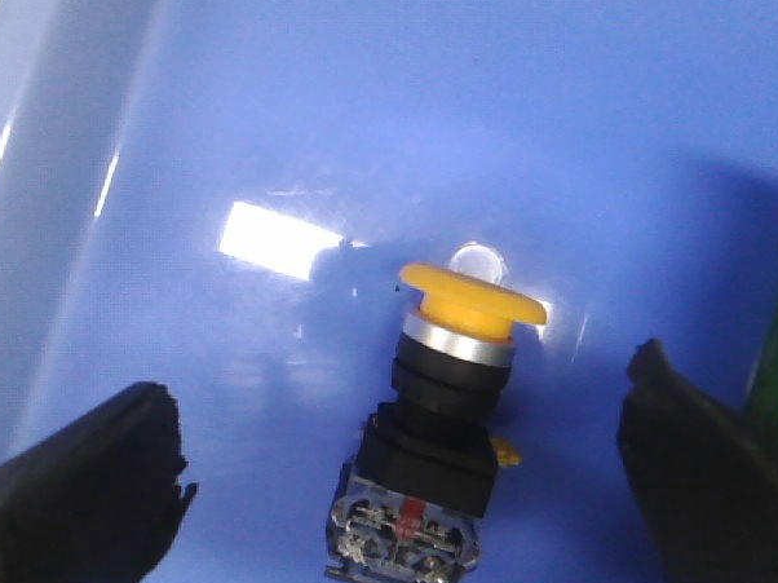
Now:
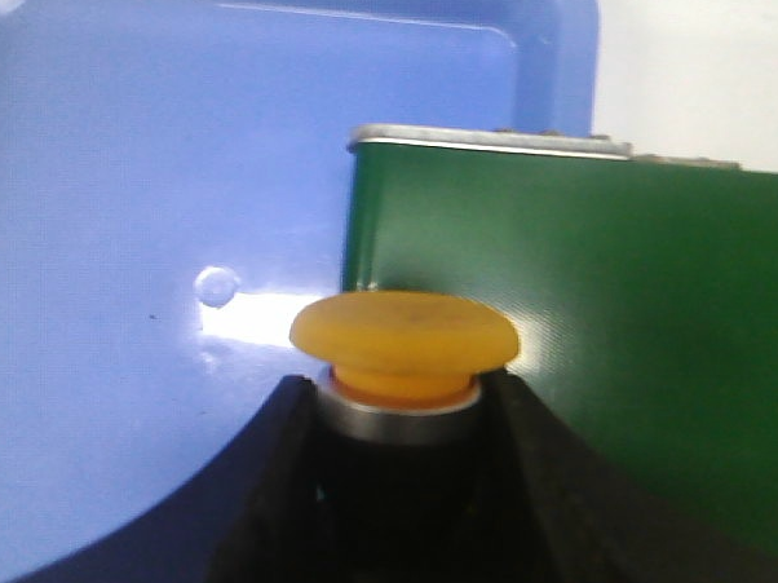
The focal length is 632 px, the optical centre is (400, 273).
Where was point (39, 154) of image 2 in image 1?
[288, 26]
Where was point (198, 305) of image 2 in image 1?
hidden
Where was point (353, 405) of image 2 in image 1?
moved
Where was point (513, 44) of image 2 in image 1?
out of view
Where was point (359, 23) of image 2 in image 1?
out of view
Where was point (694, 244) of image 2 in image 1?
out of view
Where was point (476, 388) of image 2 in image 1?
on the gripper
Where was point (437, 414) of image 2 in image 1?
moved
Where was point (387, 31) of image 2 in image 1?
out of view
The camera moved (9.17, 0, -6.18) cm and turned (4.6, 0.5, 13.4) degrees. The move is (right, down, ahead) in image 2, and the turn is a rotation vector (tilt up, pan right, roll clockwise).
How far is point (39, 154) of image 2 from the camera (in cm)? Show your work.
Same point in image 1: (288, 26)
Lens distortion: small
Without the rotation = (288, 26) rotated by (-4.6, -0.5, -13.4) degrees = (238, 114)
Parallax in x = 238 - 39 = 199 px
Pixels from centre = 238 - 400 = -162 px
Depth = (focal length · move right - pixels from centre · move ahead) / parallax = (632 · 9.17 - (-162) · (-6.18)) / 199 = (5795.44 - 1001.16) / 199 = 4794.28 / 199 = 24.1 cm
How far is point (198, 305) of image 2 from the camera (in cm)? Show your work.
Same point in image 1: hidden, so can't triangulate
Depth by eye ≈ 24.1 cm
